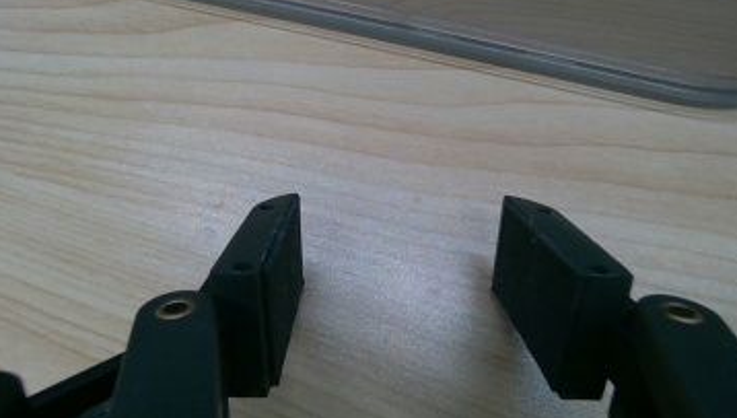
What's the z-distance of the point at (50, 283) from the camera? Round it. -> 11 cm.
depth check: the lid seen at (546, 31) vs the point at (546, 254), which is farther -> The lid seen at (546, 31).
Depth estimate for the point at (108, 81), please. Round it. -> 14 cm.
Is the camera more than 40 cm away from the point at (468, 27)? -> No.
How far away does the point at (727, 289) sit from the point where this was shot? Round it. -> 11 cm.
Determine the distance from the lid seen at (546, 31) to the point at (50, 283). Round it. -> 17 cm.
